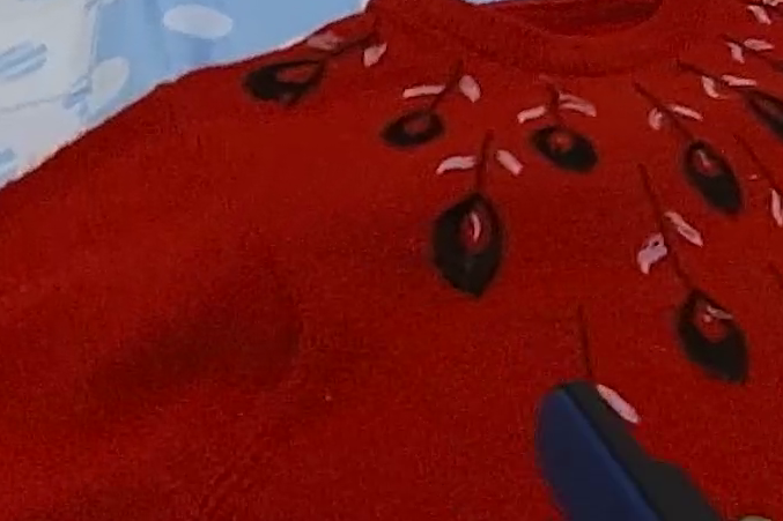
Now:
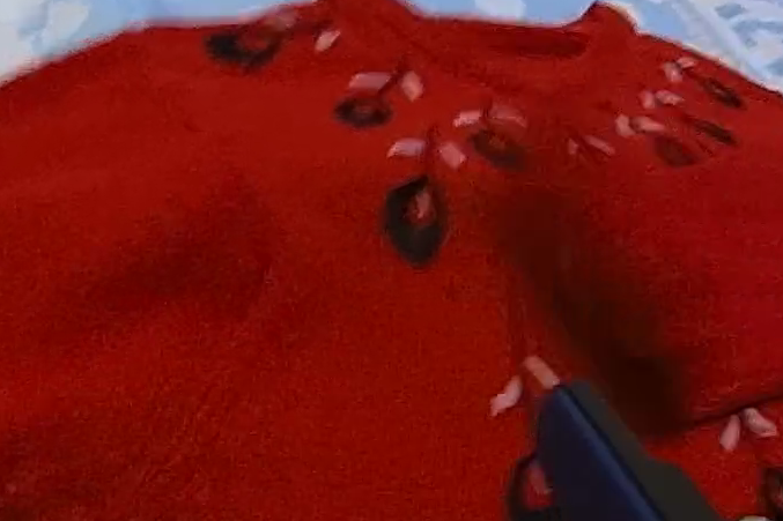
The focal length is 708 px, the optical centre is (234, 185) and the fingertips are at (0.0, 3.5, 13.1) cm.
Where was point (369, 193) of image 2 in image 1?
[416, 222]
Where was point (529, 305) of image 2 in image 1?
[596, 320]
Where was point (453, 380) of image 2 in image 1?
[508, 419]
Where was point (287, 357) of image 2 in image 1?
[322, 419]
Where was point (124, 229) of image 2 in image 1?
[160, 296]
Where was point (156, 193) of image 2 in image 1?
[193, 254]
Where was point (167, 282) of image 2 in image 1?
[200, 348]
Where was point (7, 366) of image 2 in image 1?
[44, 453]
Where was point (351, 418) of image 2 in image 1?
[388, 474]
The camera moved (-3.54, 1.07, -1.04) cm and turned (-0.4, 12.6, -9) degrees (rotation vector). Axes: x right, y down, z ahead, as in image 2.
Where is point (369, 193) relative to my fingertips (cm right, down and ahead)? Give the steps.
In image 1: (416, 222)
Lens distortion: small
Corrected for the turn = (416, 222) rotated by (0.4, -12.6, 9) degrees = (250, 231)
Shift in x = 250 − 369 = -119 px
Pixels from centre = 250 − 234 = 16 px
Depth = (focal length × move right − pixels from centre × move ahead) ÷ shift = (708 × (-3.54) − 16 × (-1.04)) ÷ (-119) = (-2506.32 − (-16.64)) ÷ (-119) = -2489.68 ÷ (-119) = 20.9 cm
Right of the camera = (x − centre x) × depth ÷ focal length = (369 − 234) × 20.9 ÷ 708 = 4.0 cm
Down from the camera = (y − centre y) × depth ÷ focal length = (193 − 185) × 20.9 ÷ 708 = 0.2 cm
From the fingertips = (right, down, depth) − fingertips = (4.0, 0.2, 20.9) − (0.0, 3.5, 13.1) = (4.0, -3.3, 7.8) cm
Would the fingertips close on that exact spot? no
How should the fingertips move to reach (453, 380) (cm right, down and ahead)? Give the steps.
In image 1: (508, 419)
Lens distortion: noticeable, but triangulation still works here
Corrected for the turn = (508, 419) rotated by (0.4, -12.6, 9) degrees = (304, 428)
Shift in x = 304 − 453 = -149 px
Pixels from centre = 304 − 234 = 70 px
Depth = (focal length × move right − pixels from centre × move ahead) ÷ shift = (708 × (-3.54) − 70 × (-1.04)) ÷ (-149) = (-2506.32 − (-72.8)) ÷ (-149) = -2433.52 ÷ (-149) = 16.3 cm
Right of the camera ≈ 5.4 cm
Down from the camera ≈ 4.8 cm
From the fingertips = (right, down, depth) − fingertips = (5.4, 4.8, 16.3) − (0.0, 3.5, 13.1) = (5.4, 1.3, 3.2) cm
Would the fingertips close on that exact spot? no
